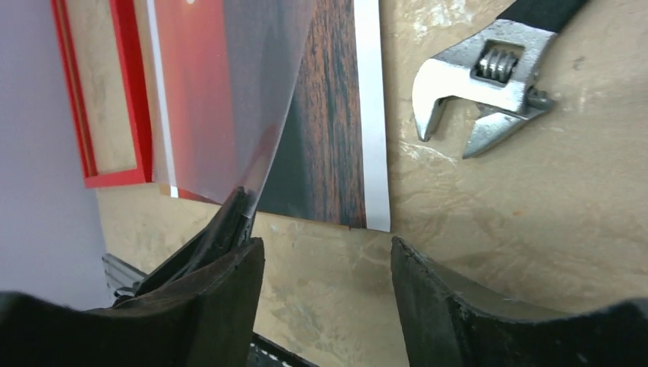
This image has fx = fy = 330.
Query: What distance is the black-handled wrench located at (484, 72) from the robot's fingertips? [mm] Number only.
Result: 100
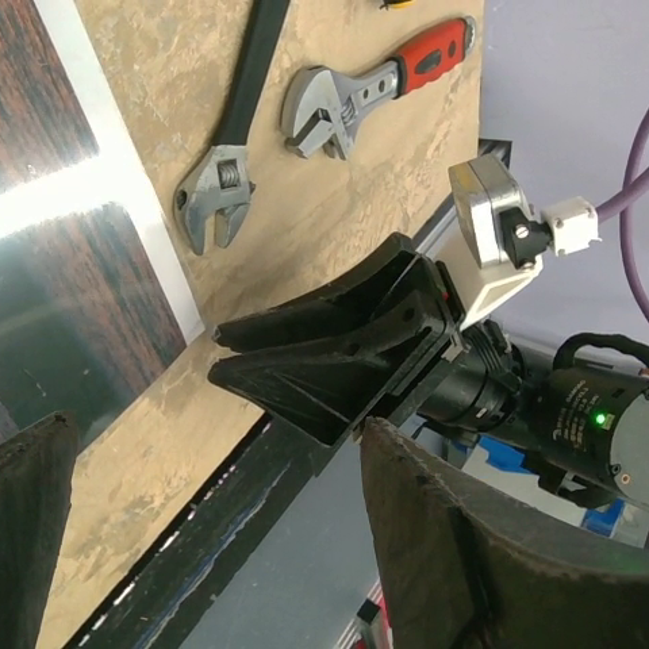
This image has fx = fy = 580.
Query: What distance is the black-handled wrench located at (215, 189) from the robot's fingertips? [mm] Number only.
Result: 191
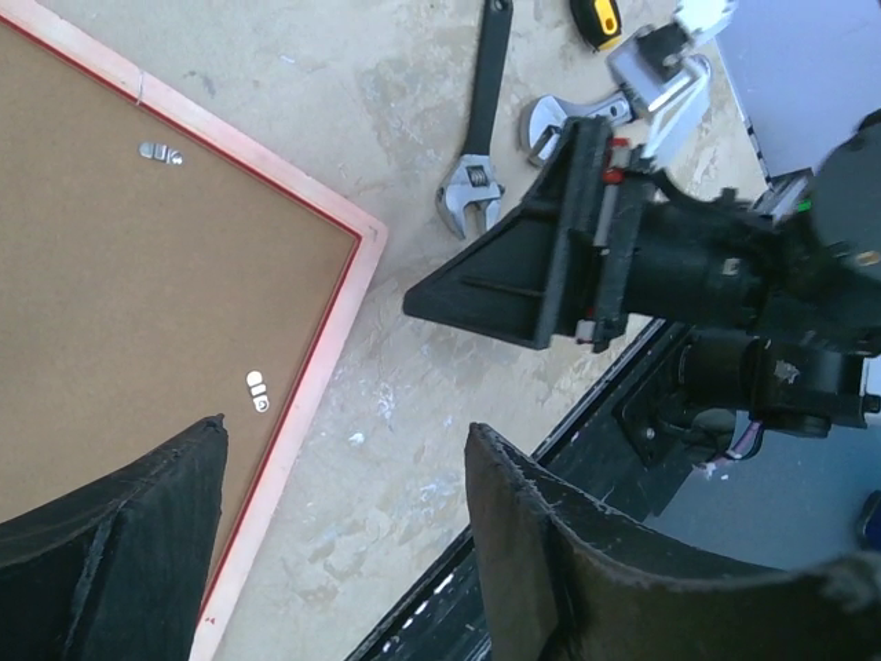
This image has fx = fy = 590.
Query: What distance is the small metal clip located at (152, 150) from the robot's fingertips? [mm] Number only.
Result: 236
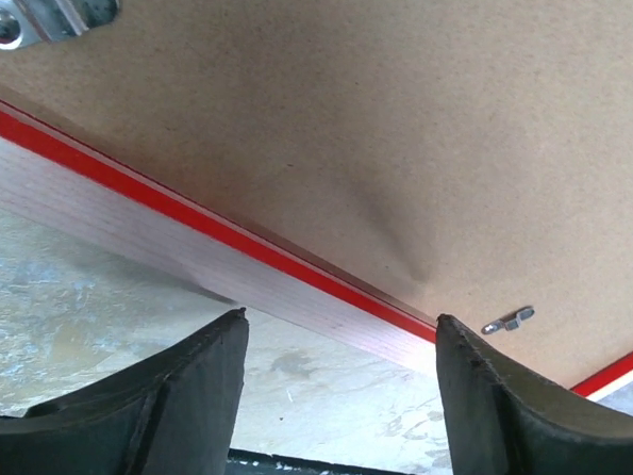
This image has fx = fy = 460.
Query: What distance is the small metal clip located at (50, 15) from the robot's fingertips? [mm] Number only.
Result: 106
